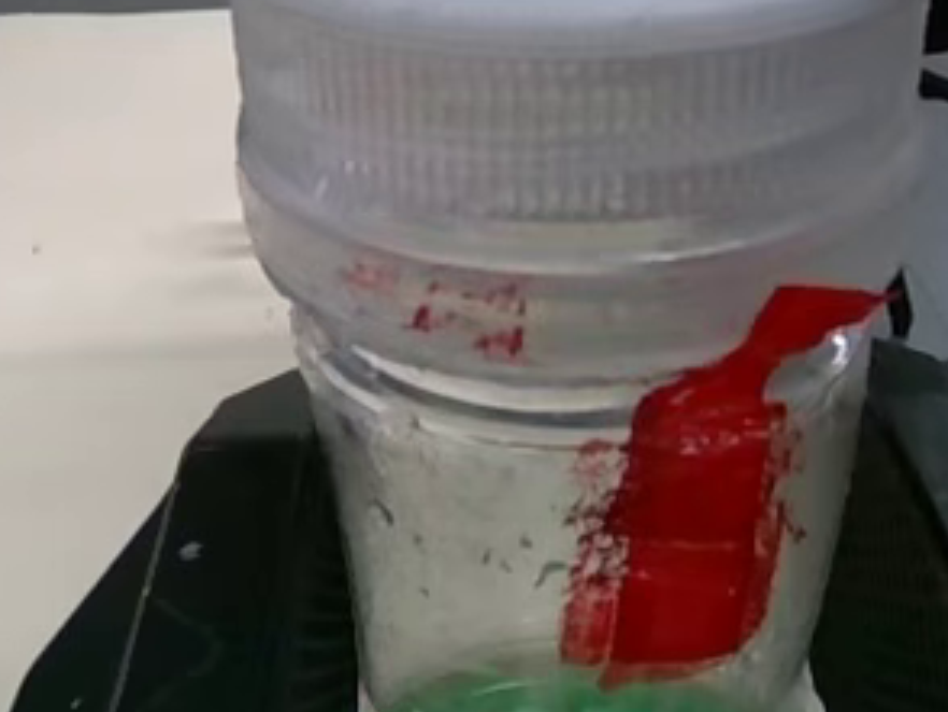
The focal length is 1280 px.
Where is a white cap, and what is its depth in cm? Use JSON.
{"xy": [543, 46], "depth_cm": 5.3}
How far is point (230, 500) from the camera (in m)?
0.071
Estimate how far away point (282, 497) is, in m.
0.071
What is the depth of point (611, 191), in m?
0.055
